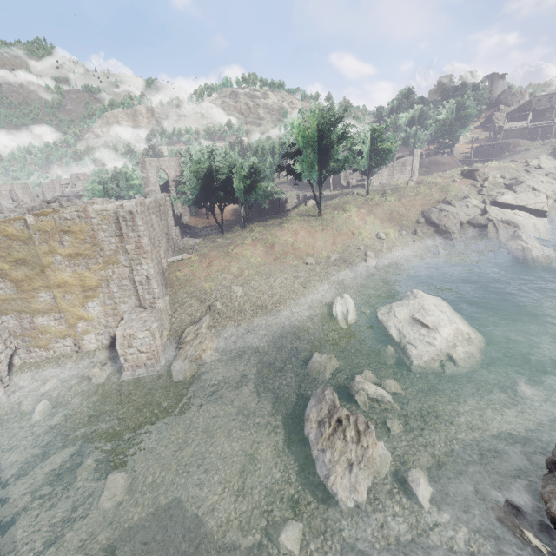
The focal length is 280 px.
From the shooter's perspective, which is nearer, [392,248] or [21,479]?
[21,479]

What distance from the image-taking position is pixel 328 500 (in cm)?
1008

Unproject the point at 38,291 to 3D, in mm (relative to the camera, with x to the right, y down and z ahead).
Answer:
(-15201, 855, 17656)

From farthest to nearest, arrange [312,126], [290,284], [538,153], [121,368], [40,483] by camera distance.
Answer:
[538,153] > [312,126] > [290,284] > [121,368] > [40,483]

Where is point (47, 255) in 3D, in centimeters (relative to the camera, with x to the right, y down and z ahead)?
(-1410, -135, 1700)

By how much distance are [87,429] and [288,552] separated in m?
11.8

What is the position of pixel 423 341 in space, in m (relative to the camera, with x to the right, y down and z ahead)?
(8.54, 3.75, 16.31)

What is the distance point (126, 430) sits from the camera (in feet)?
46.5

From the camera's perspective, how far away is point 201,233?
4122 cm

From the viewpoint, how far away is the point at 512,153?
5650 cm

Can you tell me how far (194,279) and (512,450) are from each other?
22711mm

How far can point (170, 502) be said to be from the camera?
10875 mm

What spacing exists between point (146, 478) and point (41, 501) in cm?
440

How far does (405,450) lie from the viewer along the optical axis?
451 inches

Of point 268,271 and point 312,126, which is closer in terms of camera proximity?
point 268,271

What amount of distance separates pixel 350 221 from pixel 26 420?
107ft

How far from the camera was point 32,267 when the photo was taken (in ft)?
56.3

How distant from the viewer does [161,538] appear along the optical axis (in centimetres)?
984

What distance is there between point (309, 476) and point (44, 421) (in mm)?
14608

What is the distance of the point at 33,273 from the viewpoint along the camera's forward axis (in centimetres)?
1728

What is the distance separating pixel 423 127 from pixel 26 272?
311 feet

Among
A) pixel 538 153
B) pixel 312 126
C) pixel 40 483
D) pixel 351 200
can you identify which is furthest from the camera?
pixel 538 153

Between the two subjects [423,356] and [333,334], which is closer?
[423,356]
